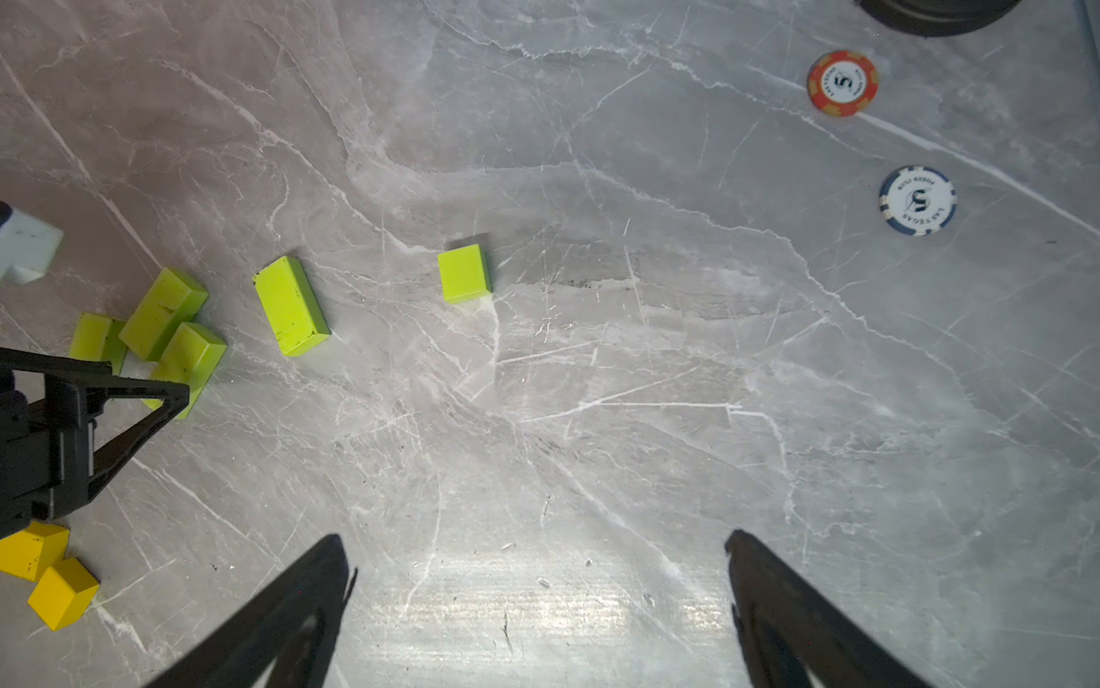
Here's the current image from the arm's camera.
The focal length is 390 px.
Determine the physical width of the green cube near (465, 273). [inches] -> Approx. 1.2 inches
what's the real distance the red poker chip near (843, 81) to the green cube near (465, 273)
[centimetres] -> Approx. 27.2 centimetres
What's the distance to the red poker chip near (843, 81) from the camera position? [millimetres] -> Approx. 249 millimetres
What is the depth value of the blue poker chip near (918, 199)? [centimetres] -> Approx. 23.6 centimetres
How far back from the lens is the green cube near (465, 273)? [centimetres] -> Approx. 25.5 centimetres
